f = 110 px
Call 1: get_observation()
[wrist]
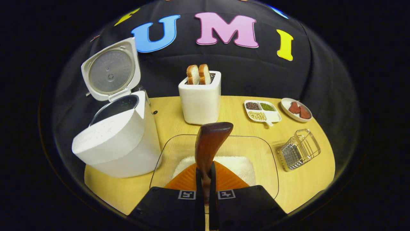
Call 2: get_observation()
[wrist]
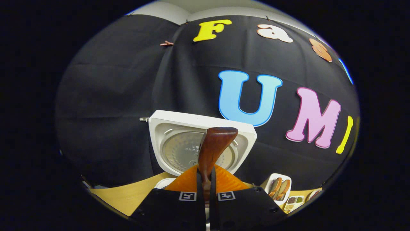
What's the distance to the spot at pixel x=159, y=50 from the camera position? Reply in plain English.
I'd say 29.2in.
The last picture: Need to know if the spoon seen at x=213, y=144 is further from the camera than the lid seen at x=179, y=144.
No.
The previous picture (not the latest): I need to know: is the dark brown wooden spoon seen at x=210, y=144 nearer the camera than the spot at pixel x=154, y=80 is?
Yes.
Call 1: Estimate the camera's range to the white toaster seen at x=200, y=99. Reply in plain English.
Maybe 11.9in.
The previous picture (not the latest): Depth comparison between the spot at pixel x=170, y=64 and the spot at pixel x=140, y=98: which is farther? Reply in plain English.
Probably the spot at pixel x=170, y=64.
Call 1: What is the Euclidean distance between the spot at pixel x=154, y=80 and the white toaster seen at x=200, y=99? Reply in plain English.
18.9in
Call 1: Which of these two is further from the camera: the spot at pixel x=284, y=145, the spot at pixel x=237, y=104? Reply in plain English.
That would be the spot at pixel x=237, y=104.
